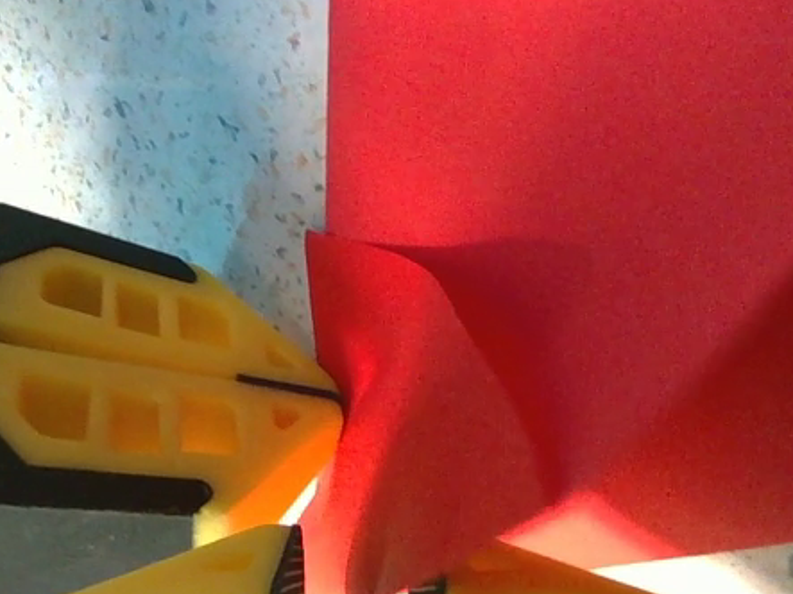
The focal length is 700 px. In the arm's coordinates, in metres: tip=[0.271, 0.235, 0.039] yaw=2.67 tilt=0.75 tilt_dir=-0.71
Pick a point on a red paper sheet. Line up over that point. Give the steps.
Red paper sheet: pixel (623, 84)
Where the gripper would land: (388, 536)
Gap right in the image ~ 0.019 m
Gap up in the image ~ 0.060 m
Image right, in the arm's axes = (cos(yaw), sin(yaw)) = (cos(2.67), sin(2.67)) = (-0.891, 0.454)
Image up, in the arm's axes = (-sin(yaw), cos(yaw)) = (-0.454, -0.891)
Move = gap right * image right + gap up * image up = 0.019 * (-0.891, 0.454) + 0.060 * (-0.454, -0.891) = (-0.044, -0.045) m
Goal = tip + move = (0.271, 0.235) + (-0.044, -0.045) = (0.227, 0.190) m
Distance to move = sqrt((-0.044)**2 + (-0.045)**2) = 0.063 m
Lined up before the move (within 0.02 m)? 0.063 >= 0.02, so no
